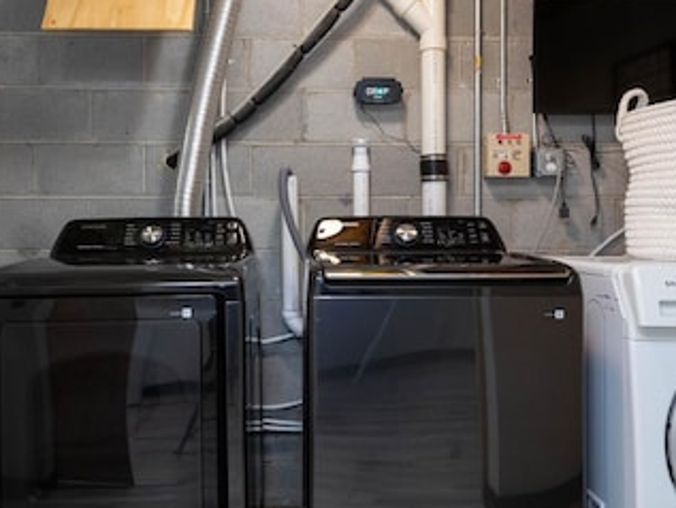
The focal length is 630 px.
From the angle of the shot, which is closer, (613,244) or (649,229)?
(649,229)

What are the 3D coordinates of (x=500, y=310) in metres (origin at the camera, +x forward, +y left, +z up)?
(1.39, -0.35, -0.12)

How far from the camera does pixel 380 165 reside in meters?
2.32

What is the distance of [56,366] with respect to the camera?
1335 millimetres

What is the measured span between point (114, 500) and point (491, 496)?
0.83m

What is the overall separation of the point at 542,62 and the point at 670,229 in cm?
87

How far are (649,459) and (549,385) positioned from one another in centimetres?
28

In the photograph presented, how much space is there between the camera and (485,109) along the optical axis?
2365 millimetres

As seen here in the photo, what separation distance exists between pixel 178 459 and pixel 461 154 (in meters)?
1.52

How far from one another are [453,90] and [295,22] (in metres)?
0.63

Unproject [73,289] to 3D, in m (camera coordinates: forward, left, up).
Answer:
(1.34, 0.57, -0.08)

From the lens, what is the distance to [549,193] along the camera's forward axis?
238cm

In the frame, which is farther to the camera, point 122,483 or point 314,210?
point 314,210

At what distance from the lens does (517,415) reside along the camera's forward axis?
55.1 inches

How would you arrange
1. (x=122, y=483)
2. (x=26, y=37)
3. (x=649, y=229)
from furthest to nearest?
(x=26, y=37) → (x=649, y=229) → (x=122, y=483)

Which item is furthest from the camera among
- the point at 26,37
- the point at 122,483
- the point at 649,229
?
the point at 26,37

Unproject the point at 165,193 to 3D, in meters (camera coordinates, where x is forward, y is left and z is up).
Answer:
(2.26, 0.63, 0.22)

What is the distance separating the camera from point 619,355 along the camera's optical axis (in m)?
1.48

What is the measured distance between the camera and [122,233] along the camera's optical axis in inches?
75.1

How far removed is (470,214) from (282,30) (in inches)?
37.9

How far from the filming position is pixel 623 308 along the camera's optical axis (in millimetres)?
1469

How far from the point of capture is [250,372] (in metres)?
1.60

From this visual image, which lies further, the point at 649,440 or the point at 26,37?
the point at 26,37
